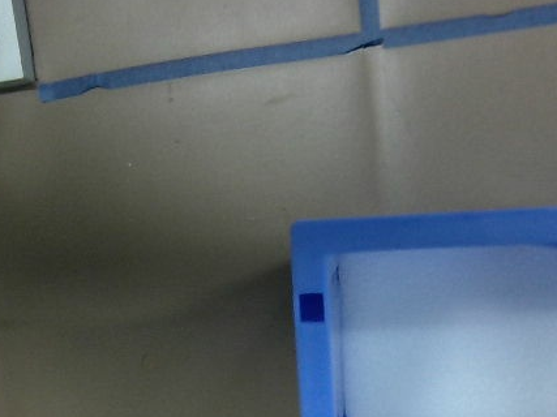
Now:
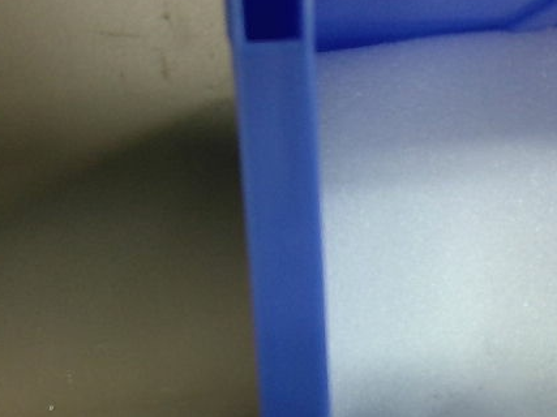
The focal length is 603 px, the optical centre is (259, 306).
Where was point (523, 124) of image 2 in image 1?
[542, 290]
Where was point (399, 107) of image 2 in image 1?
[445, 275]
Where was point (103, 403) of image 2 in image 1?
out of view
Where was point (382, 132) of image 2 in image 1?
[432, 292]
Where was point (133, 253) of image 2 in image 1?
[252, 361]
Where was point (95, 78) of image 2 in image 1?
[233, 242]
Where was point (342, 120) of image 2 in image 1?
[403, 283]
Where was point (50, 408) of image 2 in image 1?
out of view
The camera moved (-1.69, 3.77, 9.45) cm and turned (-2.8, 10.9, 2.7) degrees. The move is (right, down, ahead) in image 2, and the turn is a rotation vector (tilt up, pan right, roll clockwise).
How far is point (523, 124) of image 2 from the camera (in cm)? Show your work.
In image 1: (542, 290)
Lens distortion: small
With the camera's turn undone = (542, 290) rotated by (2.8, -10.9, -2.7) degrees = (411, 253)
Shift in y = 253 - 124 = 129 px
Pixels from centre = 253 - 306 = -53 px
Depth = (focal length · move down - pixels from centre · move ahead) / shift = (603 · 3.77 - (-53) · 9.45) / 129 = (2273.31 - (-500.85)) / 129 = 2774.16 / 129 = 21.5 cm
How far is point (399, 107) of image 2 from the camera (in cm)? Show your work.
In image 1: (445, 275)
Lens distortion: small
With the camera's turn undone = (445, 275) rotated by (2.8, -10.9, -2.7) degrees = (323, 241)
Shift in y = 241 - 107 = 134 px
Pixels from centre = 241 - 306 = -65 px
Depth = (focal length · move down - pixels from centre · move ahead) / shift = (603 · 3.77 - (-65) · 9.45) / 134 = (2273.31 - (-614.25)) / 134 = 2887.56 / 134 = 21.5 cm
